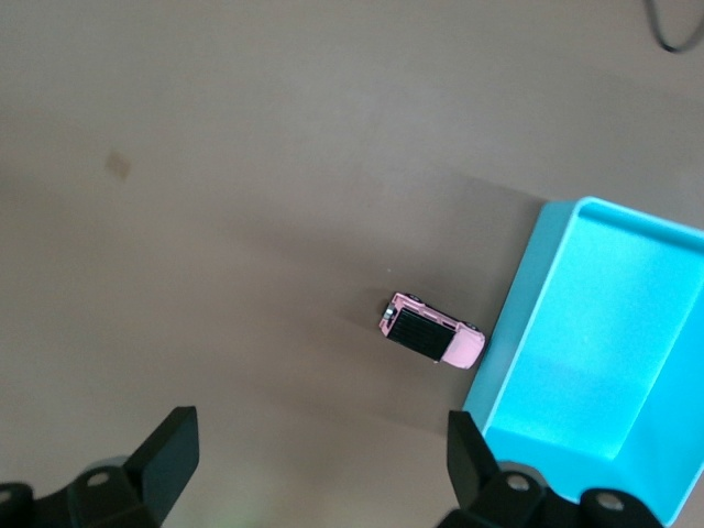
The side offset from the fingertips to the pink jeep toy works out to 12.9 cm right.
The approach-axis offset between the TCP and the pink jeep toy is 32.4 cm.
